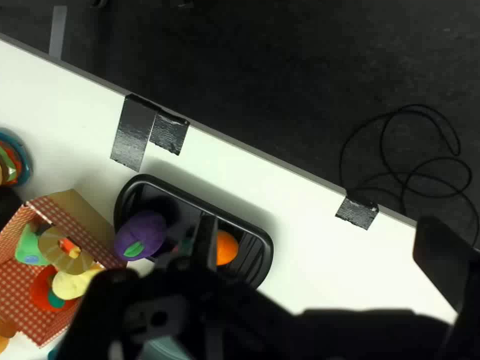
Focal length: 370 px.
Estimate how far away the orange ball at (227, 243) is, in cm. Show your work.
Physical size ≈ 4.6 cm
Endpoints: (227, 232), (227, 263)
Size in the image = 263 − 232 = 31 px
Distance from the camera = focal length × physical size ÷ size in the image = 370 × 4.6 ÷ 31 = 54.9 cm
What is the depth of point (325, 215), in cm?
52.5
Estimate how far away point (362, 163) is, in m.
1.296
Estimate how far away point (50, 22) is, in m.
1.359
